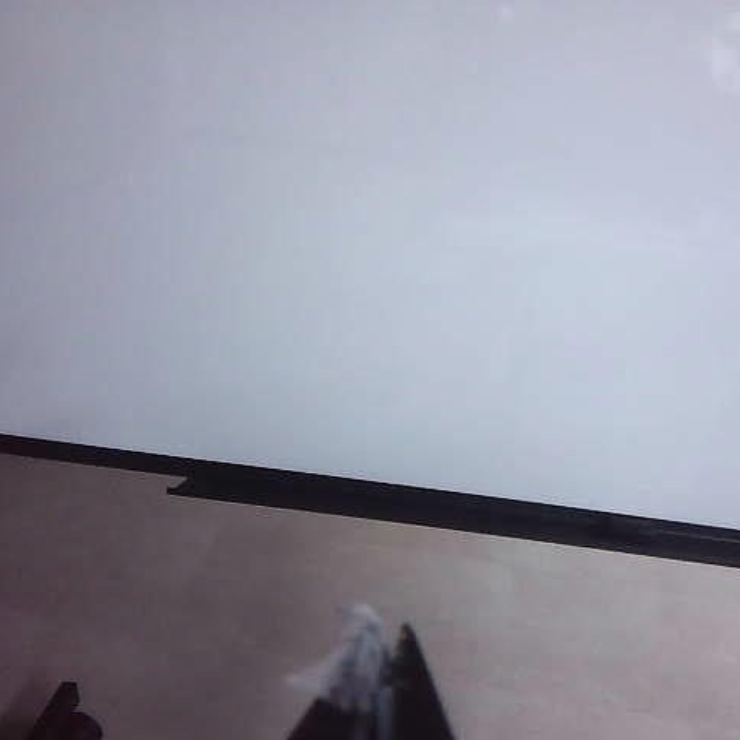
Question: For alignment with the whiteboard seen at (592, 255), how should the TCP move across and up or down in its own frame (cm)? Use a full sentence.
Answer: Aligning the claw with the whiteboard seen at (592, 255) in the tool frame takes 9.2 centimeters right and 6.8 centimeters down.

